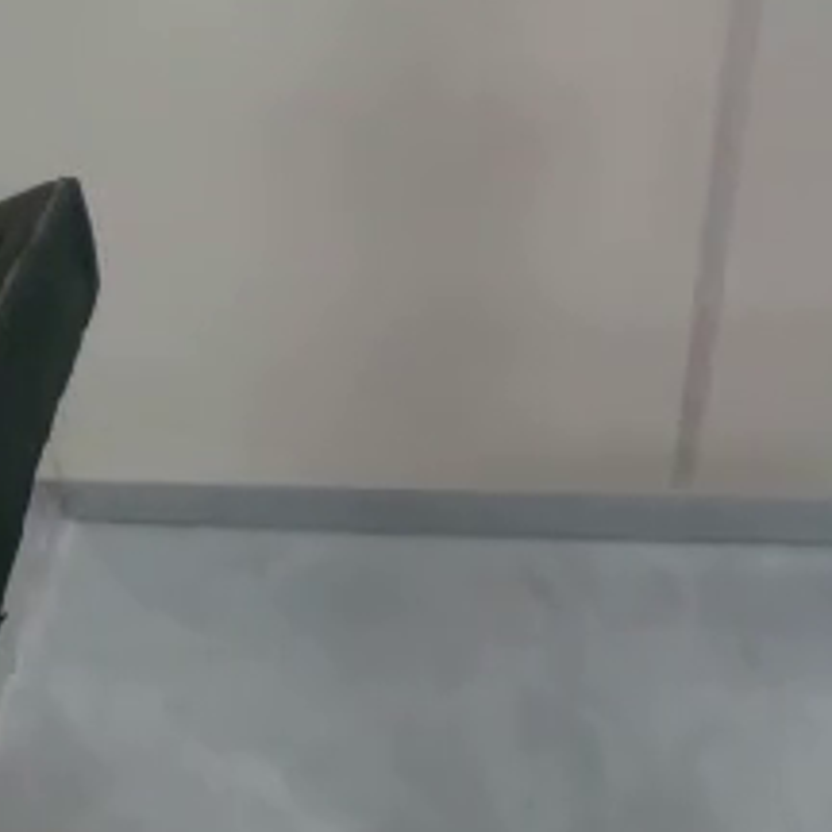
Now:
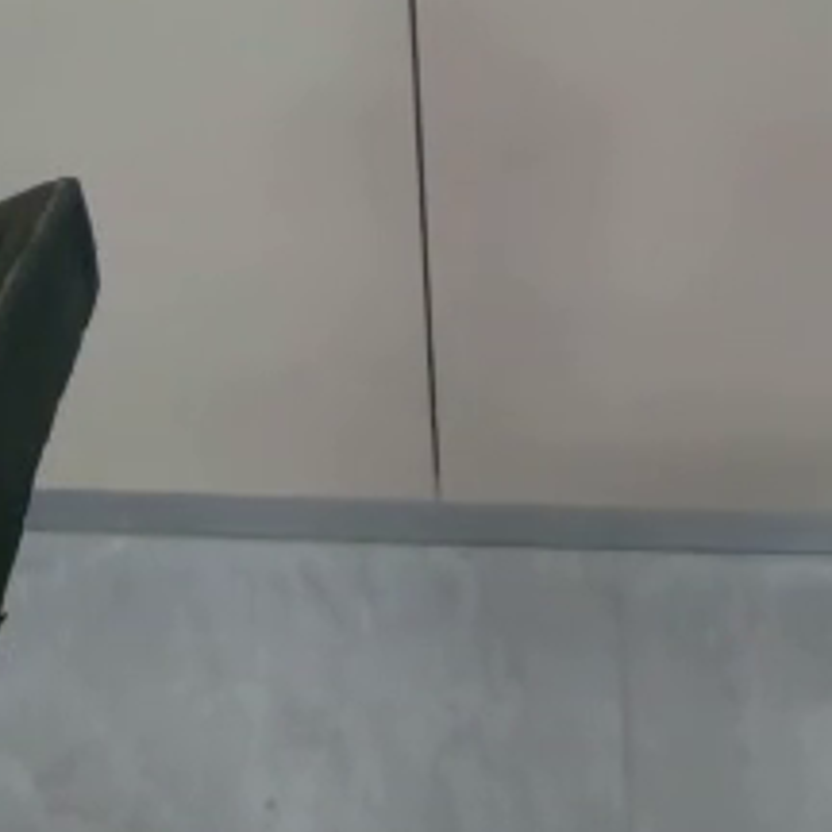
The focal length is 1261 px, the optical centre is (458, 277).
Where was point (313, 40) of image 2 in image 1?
[644, 37]
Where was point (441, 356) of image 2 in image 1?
[710, 353]
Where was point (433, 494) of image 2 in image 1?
[674, 492]
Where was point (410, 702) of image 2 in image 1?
[647, 700]
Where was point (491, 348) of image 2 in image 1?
[761, 344]
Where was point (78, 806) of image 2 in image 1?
[333, 808]
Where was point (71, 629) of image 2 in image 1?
[295, 631]
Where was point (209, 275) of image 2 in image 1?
[493, 273]
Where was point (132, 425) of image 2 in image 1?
[383, 425]
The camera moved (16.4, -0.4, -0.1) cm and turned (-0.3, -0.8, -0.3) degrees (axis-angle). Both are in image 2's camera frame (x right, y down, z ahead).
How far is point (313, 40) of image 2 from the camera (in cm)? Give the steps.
Same point in image 1: (644, 37)
Lens distortion: small
Corrected for the turn = (644, 37) rotated by (0.3, 0.8, 0.3) degrees = (664, 31)
Parallax in x = 664 − 313 = 351 px
Pixels from centre = 664 − 458 = 206 px
Depth = (focal length × move right − pixels from centre × move ahead) / parallax = (1261 × 16.4 − 206 × (-0.1)) / 351 = (20680.4 − (-20.6)) / 351 = 20701 / 351 = 59.0 cm
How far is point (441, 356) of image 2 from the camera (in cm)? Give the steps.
Same point in image 1: (710, 353)
Lens distortion: small
Corrected for the turn = (710, 353) rotated by (0.3, 0.8, 0.3) degrees = (728, 348)
Parallax in x = 728 − 441 = 287 px
Pixels from centre = 728 − 458 = 270 px
Depth = (focal length × move right − pixels from centre × move ahead) / parallax = (1261 × 16.4 − 270 × (-0.1)) / 287 = (20680.4 − (-27)) / 287 = 20707.4 / 287 = 72.2 cm
